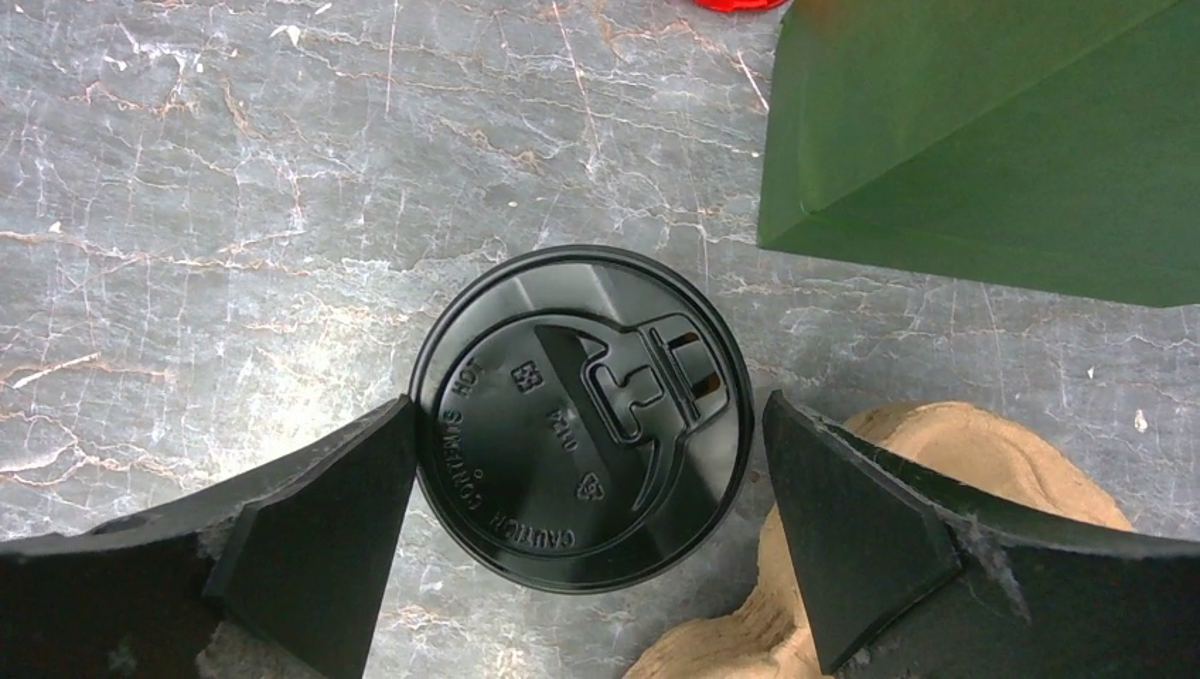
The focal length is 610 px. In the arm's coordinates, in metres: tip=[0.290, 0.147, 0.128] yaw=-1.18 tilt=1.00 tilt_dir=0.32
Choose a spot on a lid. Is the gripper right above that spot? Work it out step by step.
Lid: at (580, 388)
Where the gripper would land: (590, 410)
Error right in the image ~ -0.003 m
Error up in the image ~ 0.006 m
Image right, in the arm's axes = (cos(yaw), sin(yaw)) = (cos(-1.18), sin(-1.18)) = (0.381, -0.925)
Image up, in the arm's axes = (-sin(yaw), cos(yaw)) = (0.925, 0.381)
Move = error right * image right + error up * image up = -0.003 * (0.381, -0.925) + 0.006 * (0.925, 0.381) = (0.004, 0.005) m
Goal = tip + move = (0.290, 0.147) + (0.004, 0.005) = (0.294, 0.152) m
Distance to move = sqrt(0.004**2 + 0.005**2) = 0.006 m
Lined up (within 0.02 m)? 0.006 < 0.02, so yes
